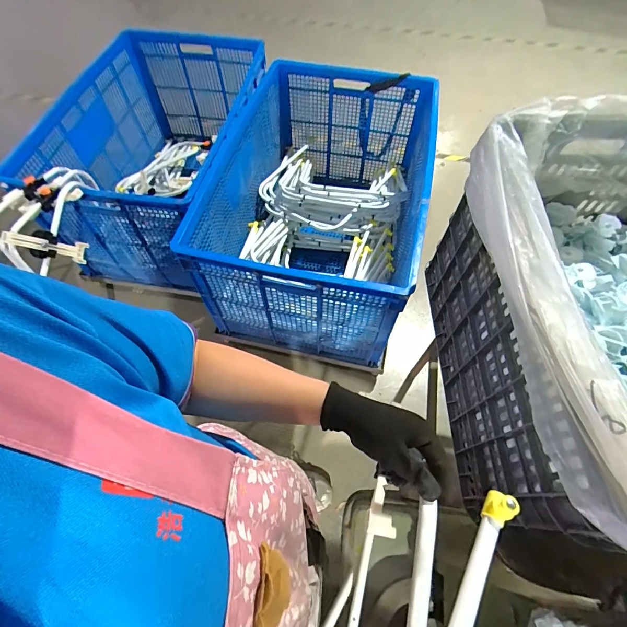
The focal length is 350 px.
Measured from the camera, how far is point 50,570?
0.13 metres

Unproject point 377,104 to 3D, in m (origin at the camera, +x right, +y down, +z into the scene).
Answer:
(0.274, -0.894, 1.489)

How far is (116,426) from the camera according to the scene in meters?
0.18

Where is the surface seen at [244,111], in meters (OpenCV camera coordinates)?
(-0.271, -0.791, 1.362)

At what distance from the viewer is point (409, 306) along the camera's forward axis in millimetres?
1647

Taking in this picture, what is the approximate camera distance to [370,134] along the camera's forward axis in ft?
5.41

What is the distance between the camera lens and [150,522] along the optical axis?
0.16 metres

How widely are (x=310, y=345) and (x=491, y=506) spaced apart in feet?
3.40

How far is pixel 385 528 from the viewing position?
0.49 m

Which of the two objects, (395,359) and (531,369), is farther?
(395,359)

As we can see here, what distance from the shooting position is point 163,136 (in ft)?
6.64

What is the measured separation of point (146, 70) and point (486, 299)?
1845mm

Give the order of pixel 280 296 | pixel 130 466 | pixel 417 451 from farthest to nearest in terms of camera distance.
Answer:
1. pixel 280 296
2. pixel 417 451
3. pixel 130 466

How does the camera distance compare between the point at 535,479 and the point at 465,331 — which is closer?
the point at 535,479

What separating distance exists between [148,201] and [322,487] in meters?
1.11

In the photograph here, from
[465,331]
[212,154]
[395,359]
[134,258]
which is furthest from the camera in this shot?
[395,359]

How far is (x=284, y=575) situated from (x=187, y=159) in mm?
2023

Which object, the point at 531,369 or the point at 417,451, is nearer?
the point at 417,451

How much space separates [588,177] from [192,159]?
1782mm

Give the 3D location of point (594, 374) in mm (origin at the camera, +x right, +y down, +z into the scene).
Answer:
(264, 57, 327)

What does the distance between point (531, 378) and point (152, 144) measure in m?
2.20

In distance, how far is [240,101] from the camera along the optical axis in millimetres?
1374

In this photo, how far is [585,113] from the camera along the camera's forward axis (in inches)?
21.43
